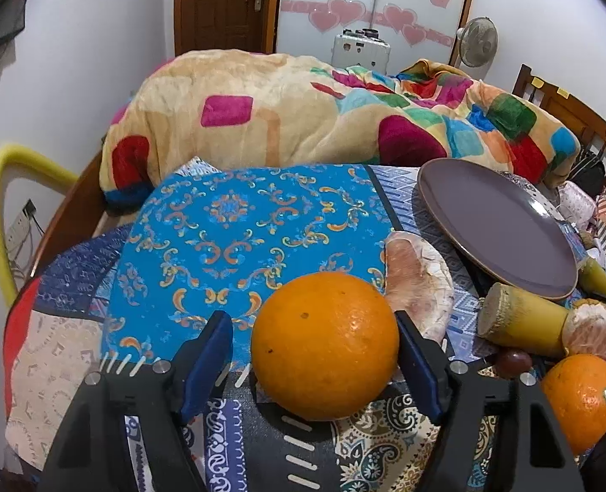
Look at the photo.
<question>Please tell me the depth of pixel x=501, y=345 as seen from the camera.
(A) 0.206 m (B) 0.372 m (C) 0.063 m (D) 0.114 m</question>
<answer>(D) 0.114 m</answer>
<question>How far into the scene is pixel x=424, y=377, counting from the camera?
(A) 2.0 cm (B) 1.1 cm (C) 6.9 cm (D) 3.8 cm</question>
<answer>(C) 6.9 cm</answer>
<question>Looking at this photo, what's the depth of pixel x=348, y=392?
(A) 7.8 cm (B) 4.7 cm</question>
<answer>(A) 7.8 cm</answer>
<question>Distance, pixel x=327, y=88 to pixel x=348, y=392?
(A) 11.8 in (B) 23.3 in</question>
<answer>(B) 23.3 in</answer>
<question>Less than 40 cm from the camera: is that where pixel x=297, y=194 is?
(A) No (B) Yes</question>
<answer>(B) Yes</answer>
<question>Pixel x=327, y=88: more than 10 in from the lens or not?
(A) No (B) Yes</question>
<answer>(B) Yes</answer>
